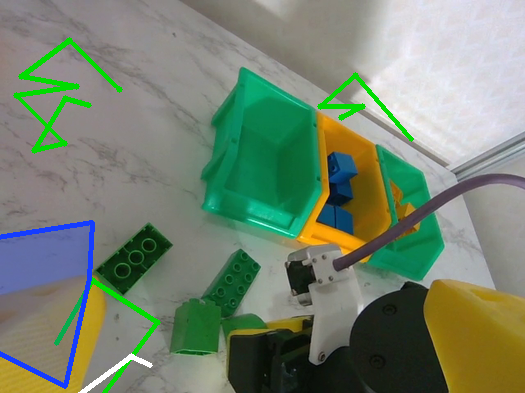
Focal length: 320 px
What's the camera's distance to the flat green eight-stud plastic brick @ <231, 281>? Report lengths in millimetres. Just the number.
317
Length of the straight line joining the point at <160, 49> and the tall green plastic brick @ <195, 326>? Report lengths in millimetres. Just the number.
368
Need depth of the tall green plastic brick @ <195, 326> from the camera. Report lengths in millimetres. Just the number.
267
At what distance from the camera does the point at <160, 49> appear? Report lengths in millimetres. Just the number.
442
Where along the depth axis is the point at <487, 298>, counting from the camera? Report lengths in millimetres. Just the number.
81
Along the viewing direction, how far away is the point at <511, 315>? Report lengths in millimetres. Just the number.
72
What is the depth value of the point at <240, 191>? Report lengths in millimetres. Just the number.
401
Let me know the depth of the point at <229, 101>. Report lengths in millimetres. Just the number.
384
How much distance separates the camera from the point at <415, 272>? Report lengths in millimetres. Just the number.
483
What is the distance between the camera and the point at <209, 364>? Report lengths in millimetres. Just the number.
290
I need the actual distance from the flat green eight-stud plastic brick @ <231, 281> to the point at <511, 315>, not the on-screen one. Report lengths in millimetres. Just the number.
267
